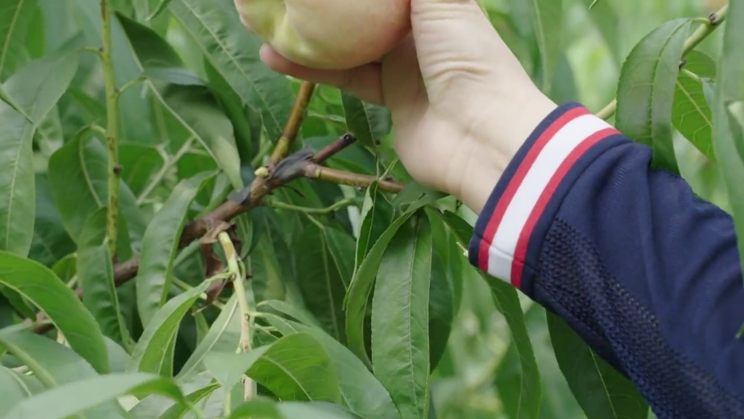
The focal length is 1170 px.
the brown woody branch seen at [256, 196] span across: 1.2 cm
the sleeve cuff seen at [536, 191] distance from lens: 50.9 cm
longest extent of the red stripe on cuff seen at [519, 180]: 8.2 cm
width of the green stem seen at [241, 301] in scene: 0.4 cm
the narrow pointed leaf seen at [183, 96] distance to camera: 64.0 cm
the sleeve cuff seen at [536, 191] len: 8.3 cm
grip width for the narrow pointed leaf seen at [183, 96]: 2.5 cm
